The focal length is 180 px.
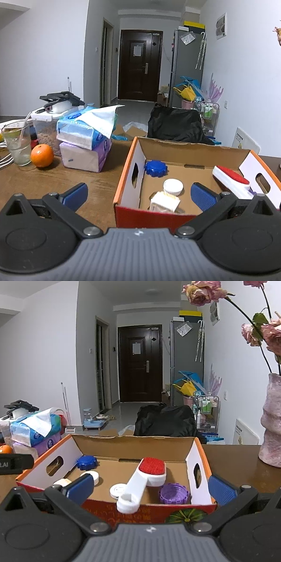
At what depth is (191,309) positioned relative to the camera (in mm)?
2899

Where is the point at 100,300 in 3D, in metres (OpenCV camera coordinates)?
(-0.889, -2.609, 3.090)

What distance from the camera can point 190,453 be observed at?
394mm

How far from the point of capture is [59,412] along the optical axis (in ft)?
8.934

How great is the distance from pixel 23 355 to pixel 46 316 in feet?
2.629

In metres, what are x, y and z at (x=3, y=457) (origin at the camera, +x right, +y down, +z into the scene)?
(-0.133, 0.031, 0.129)

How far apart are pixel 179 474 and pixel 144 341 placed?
175.34 inches

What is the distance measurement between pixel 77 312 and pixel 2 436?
8.490ft

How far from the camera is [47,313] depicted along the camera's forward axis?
225.5 cm

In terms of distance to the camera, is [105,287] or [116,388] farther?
[116,388]

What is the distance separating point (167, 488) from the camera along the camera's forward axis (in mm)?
298

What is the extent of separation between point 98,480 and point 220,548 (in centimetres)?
34.0

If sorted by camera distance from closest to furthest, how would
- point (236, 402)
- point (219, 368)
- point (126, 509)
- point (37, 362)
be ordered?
point (126, 509)
point (236, 402)
point (219, 368)
point (37, 362)

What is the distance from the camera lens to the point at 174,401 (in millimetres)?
2920

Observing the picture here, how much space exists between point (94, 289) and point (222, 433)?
339.6 centimetres

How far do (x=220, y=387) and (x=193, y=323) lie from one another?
4.663 feet

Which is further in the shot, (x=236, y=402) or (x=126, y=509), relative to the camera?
(x=236, y=402)

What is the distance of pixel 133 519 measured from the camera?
0.213m

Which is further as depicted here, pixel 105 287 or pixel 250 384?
pixel 105 287

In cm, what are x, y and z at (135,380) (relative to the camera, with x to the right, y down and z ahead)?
(-13.2, -107.3, 460.3)

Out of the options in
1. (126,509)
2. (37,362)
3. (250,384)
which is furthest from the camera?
(37,362)

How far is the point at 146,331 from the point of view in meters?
4.162

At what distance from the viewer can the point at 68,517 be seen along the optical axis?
0.060m
